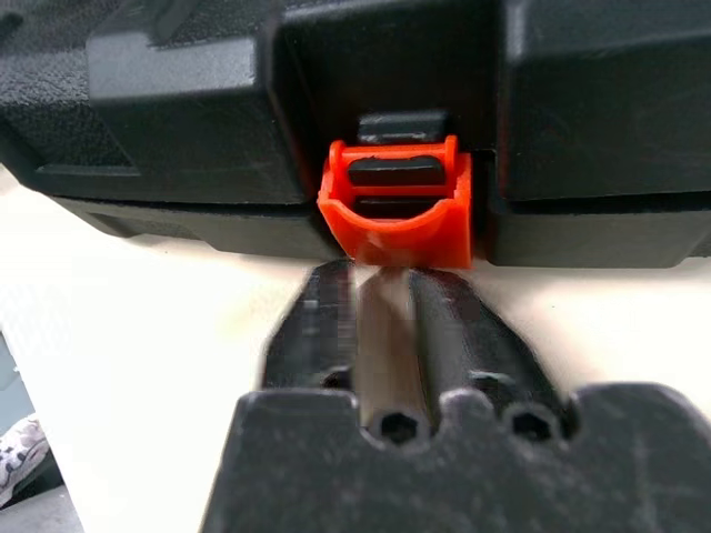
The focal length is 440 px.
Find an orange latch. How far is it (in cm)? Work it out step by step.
Pixel: (381, 235)
Opposite edges: (318, 201), (471, 201)
Size in pixels = 471 - 318 = 153 px
Actual size ≈ 2.7 cm
Depth = focal length * actual size / size in pixels = 440 * 2.7 / 153 = 7.8 cm
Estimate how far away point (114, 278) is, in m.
0.137
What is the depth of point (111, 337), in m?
0.124
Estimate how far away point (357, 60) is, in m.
0.069
